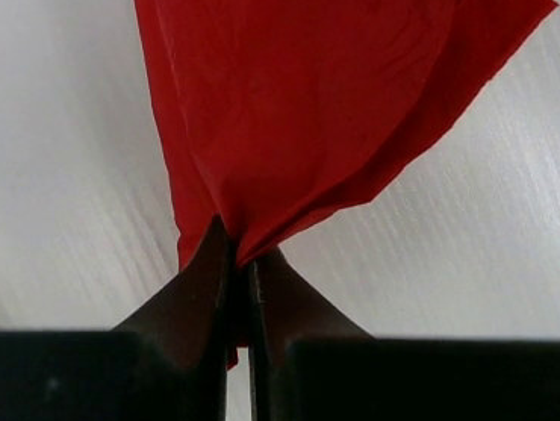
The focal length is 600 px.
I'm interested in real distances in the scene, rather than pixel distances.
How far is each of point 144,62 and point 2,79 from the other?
4.4 cm

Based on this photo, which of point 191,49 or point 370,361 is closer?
point 370,361

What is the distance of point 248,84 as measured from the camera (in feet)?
0.385

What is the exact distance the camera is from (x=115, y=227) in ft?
0.574

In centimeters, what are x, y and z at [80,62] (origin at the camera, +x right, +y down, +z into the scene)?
(-5.8, -4.3, 16.6)

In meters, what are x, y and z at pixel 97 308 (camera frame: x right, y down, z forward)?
(-0.055, 0.030, 0.180)

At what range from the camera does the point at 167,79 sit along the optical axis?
0.521 ft

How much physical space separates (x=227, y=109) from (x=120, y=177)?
0.064 meters

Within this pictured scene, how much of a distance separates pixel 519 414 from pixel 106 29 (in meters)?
0.157

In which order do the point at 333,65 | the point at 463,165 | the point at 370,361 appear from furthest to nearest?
1. the point at 463,165
2. the point at 333,65
3. the point at 370,361

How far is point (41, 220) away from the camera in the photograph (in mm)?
176

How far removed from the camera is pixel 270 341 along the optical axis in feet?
0.259

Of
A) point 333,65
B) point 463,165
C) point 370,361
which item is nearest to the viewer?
point 370,361

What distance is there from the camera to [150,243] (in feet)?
0.575

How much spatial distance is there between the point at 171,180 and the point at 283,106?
65mm

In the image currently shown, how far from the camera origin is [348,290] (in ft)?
0.571

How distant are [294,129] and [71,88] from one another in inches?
3.39

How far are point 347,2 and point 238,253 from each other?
5.3cm

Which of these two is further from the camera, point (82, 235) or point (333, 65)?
point (82, 235)

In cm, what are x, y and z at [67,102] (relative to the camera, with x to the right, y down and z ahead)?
(-6.2, -3.2, 16.9)

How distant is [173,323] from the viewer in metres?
0.086

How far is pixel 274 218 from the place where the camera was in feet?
0.380
